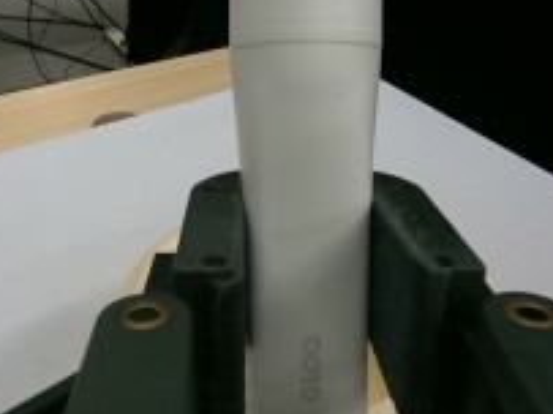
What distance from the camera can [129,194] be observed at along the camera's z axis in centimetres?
36.1

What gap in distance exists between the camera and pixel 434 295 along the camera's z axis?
7.0 cm

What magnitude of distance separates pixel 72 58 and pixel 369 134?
1.964 meters

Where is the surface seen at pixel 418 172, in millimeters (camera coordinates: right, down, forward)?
(106, -26, 447)

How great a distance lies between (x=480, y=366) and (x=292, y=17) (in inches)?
1.88

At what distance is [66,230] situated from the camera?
32.5cm

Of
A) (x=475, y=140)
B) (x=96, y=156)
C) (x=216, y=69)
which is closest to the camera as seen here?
(x=96, y=156)

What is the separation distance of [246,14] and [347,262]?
0.119 ft

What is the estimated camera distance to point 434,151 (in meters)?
0.479

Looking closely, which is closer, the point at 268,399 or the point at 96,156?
the point at 268,399

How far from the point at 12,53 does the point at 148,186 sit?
5.660 feet

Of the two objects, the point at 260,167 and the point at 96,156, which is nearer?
the point at 260,167

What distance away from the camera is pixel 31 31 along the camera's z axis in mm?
1962

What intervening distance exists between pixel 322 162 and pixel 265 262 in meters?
0.016

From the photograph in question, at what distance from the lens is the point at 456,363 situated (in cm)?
7.3

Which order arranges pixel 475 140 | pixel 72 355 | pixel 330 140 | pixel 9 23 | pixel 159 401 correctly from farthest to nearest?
pixel 9 23
pixel 475 140
pixel 72 355
pixel 330 140
pixel 159 401

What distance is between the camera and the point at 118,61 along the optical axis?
1.899m

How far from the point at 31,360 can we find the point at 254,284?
8.41 inches

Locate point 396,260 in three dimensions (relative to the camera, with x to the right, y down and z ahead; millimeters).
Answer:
(16, 7, 78)

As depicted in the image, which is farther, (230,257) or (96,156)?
(96,156)

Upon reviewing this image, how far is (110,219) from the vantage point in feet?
1.116

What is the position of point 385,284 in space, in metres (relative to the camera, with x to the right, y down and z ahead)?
(0.015, 0.010, 0.081)

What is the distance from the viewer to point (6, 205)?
33.0 cm
